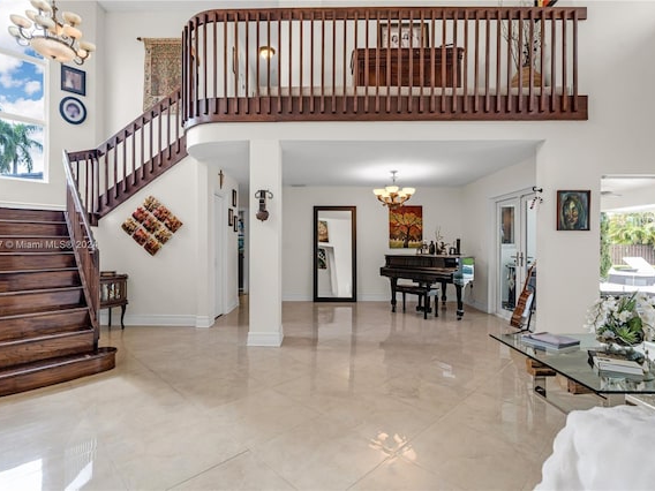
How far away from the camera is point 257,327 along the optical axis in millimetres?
3817

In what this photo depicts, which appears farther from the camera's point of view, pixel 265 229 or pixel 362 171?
pixel 362 171

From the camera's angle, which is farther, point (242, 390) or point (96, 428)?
point (242, 390)

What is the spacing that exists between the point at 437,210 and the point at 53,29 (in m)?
6.27

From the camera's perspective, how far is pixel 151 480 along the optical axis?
1.64 meters

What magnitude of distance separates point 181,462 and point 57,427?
39.5 inches

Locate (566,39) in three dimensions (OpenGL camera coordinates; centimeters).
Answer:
(263, 227, -376)

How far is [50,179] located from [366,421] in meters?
5.97

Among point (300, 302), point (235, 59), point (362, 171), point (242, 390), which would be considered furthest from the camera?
point (300, 302)

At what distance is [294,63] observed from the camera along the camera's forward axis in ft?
15.8

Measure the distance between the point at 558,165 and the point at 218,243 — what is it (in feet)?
15.1

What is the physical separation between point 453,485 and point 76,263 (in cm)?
421

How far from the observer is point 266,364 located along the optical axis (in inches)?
128

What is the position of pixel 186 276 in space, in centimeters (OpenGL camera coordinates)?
(-204, -44, -478)

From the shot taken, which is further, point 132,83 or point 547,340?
point 132,83

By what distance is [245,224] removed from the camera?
7670mm

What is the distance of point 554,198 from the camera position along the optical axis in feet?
11.8

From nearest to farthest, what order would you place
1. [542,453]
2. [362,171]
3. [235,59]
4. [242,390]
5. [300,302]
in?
[542,453] → [242,390] → [235,59] → [362,171] → [300,302]

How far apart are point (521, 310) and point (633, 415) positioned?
3561 mm

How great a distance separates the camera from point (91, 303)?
10.7ft

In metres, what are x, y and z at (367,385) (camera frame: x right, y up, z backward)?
(0.33, -1.17, -2.80)

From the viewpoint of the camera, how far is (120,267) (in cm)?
477

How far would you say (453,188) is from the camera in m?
6.82
